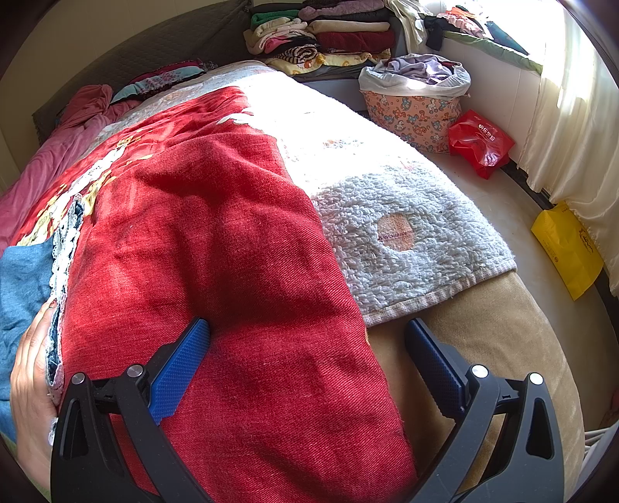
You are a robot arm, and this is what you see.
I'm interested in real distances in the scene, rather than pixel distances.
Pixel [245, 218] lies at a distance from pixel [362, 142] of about 12.7 centimeters.
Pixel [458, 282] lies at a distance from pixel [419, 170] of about 8.8 centimeters.
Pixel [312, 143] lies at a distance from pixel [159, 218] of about 13.3 centimeters.
